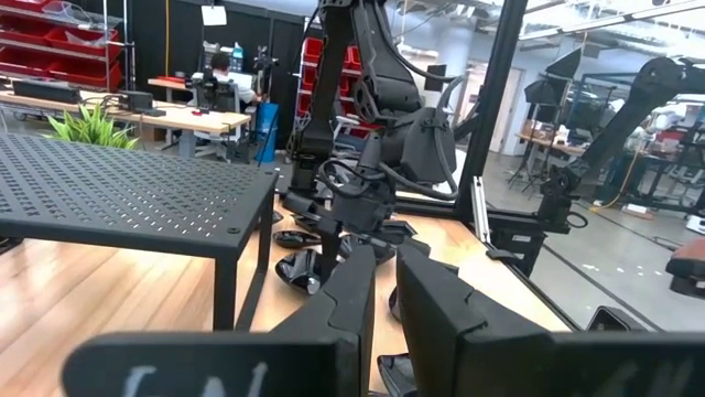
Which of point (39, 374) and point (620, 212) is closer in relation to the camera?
point (39, 374)

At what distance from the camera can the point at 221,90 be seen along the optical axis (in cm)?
257.0

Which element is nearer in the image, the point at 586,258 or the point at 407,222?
the point at 407,222

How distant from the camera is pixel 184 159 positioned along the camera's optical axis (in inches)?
16.57

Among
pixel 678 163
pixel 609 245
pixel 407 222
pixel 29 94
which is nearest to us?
pixel 407 222

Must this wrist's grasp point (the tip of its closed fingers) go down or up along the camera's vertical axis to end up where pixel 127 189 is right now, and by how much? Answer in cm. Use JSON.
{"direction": "up", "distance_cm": 3.1}

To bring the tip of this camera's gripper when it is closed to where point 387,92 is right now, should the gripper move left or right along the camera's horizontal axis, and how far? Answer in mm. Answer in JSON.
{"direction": "right", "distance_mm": 28}

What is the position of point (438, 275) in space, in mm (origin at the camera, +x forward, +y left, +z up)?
(80, -19, -16)

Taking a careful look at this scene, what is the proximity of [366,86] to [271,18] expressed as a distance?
362.1 centimetres

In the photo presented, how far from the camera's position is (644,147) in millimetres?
3713

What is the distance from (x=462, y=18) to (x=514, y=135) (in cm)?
150.3

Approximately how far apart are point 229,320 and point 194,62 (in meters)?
3.90

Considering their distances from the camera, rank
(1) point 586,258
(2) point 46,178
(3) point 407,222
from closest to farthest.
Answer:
1. (2) point 46,178
2. (3) point 407,222
3. (1) point 586,258

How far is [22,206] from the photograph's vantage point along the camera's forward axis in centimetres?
24.7

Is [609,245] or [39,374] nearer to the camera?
[39,374]

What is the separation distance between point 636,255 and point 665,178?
1.10 metres

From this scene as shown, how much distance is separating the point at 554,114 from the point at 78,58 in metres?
4.69

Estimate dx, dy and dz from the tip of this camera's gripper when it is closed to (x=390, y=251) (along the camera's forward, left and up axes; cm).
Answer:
(43.1, -4.3, -5.5)

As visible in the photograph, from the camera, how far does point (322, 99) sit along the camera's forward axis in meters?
0.65

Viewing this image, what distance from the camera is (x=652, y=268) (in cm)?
292.2

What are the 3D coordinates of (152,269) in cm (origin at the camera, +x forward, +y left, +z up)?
(44.0, 25.1, -8.3)

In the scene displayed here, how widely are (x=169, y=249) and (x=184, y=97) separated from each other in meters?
3.55

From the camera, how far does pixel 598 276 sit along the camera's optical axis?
2.62m

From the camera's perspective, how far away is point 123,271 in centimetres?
42.6

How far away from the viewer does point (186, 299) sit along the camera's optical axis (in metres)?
0.40

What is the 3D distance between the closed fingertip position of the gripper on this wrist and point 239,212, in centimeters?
21.7

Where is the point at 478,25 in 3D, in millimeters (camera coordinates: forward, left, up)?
(4163, -1450, 2077)
